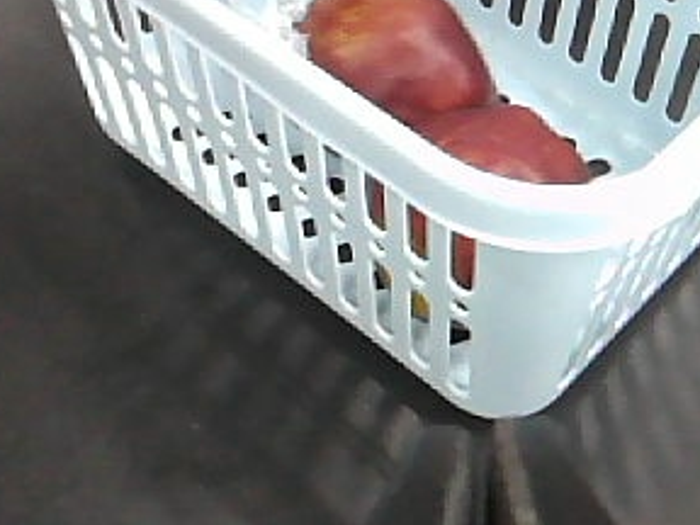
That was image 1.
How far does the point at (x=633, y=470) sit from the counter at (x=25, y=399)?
205 millimetres
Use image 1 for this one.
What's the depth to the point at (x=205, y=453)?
406 millimetres
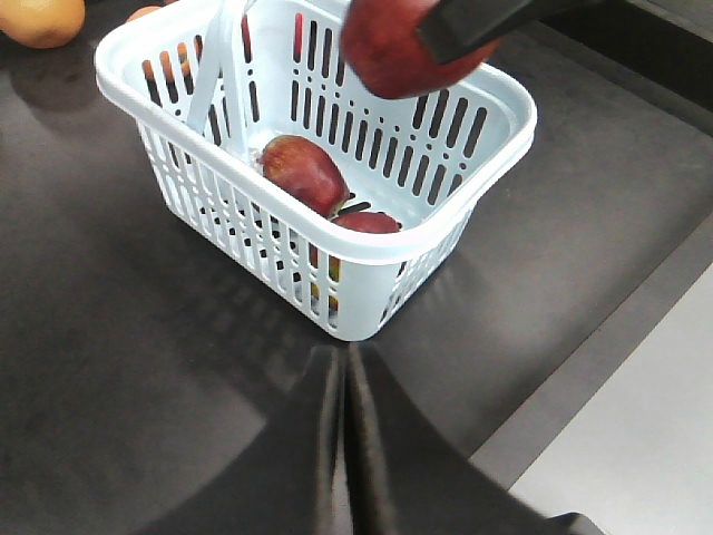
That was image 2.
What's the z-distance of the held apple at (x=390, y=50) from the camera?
246 millimetres
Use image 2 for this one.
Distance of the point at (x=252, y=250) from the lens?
390 millimetres
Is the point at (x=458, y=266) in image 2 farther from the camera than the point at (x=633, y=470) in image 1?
yes
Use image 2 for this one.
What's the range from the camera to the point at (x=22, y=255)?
439 millimetres
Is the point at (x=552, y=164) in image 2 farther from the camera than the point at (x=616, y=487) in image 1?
yes
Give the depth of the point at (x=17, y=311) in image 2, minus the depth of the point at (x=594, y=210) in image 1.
125 millimetres
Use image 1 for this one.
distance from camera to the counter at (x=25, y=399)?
420 millimetres
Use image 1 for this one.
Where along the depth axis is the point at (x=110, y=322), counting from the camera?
439 millimetres
